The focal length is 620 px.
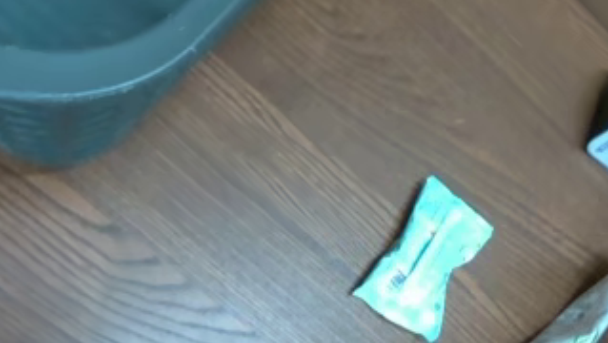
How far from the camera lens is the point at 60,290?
0.46m

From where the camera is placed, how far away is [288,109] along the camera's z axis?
1.818 feet

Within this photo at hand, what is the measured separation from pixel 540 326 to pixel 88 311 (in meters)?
0.40

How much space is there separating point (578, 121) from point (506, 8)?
0.487 feet

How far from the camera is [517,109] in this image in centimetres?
63.8

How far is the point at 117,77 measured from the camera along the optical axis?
307 millimetres

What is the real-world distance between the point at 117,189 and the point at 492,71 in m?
0.39

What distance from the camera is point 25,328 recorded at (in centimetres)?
44.8

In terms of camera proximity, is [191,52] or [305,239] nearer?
[191,52]

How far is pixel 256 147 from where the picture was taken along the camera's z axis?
21.10 inches

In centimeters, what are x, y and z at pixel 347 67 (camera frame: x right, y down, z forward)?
(4.3, -9.6, 58.5)

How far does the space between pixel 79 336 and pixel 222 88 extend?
22.4 centimetres

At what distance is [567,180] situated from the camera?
2.080 feet

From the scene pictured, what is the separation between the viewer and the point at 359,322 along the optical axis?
520 mm

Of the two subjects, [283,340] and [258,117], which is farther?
[258,117]

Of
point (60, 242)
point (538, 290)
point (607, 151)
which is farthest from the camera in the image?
point (607, 151)

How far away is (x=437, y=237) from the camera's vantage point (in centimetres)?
56.0

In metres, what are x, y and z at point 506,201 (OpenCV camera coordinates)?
(0.204, 0.030, 0.602)

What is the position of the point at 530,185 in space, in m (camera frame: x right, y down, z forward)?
(0.235, 0.015, 0.617)

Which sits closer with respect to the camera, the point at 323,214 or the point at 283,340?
the point at 283,340

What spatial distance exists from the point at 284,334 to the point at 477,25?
14.97 inches

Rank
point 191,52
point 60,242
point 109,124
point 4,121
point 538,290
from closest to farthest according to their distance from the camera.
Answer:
1. point 191,52
2. point 4,121
3. point 109,124
4. point 60,242
5. point 538,290

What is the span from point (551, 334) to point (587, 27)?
1.221 feet
